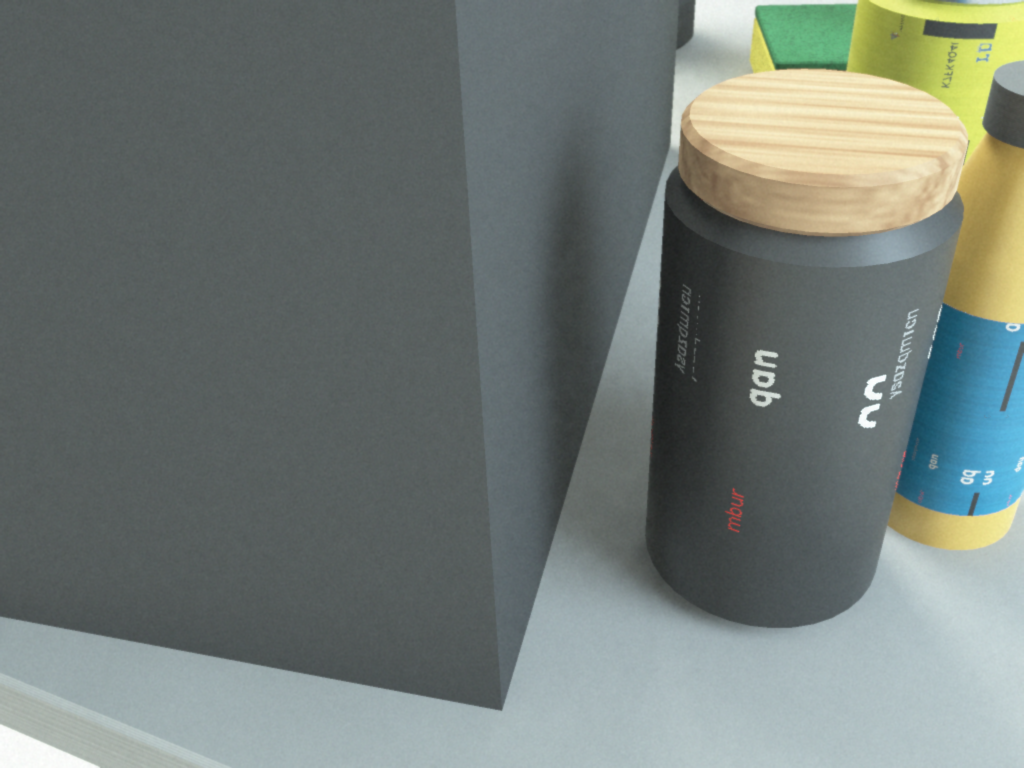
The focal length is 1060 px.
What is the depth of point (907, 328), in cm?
25.0
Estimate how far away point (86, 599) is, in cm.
31.0
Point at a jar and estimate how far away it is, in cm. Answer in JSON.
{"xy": [794, 334], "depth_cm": 24.5}
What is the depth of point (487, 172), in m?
0.211
